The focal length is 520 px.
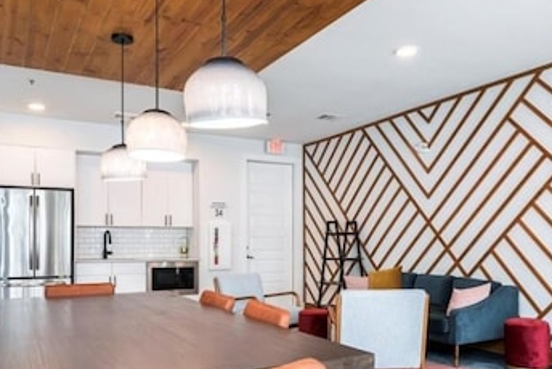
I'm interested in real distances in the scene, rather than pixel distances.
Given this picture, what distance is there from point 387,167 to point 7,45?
4.16m

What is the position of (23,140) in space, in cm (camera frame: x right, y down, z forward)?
(-286, -49, 599)

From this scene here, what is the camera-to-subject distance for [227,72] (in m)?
1.77

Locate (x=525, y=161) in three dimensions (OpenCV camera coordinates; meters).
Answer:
(2.21, -0.20, 4.56)

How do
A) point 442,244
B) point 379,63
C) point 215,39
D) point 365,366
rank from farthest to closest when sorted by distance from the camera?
point 442,244, point 379,63, point 215,39, point 365,366

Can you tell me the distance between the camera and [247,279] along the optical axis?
15.3ft

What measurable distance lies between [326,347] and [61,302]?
1.98m

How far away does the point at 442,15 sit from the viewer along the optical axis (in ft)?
11.1

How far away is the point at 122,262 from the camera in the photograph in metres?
6.39

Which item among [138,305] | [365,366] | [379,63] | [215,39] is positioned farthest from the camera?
[379,63]

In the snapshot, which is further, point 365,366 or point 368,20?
point 368,20

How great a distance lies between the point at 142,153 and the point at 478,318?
3.24 metres

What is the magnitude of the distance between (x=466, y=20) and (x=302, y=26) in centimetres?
113

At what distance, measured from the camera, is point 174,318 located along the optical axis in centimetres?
237

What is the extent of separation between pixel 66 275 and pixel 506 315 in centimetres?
449

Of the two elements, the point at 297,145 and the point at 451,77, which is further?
the point at 297,145

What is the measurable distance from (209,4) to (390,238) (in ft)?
13.2

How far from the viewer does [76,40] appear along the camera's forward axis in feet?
11.5

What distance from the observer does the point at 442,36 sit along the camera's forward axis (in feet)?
12.3

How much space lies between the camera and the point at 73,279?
5738 millimetres

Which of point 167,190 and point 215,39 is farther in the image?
point 167,190

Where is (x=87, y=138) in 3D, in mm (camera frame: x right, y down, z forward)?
(-2256, -535, 6334)

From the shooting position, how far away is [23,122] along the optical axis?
6019mm
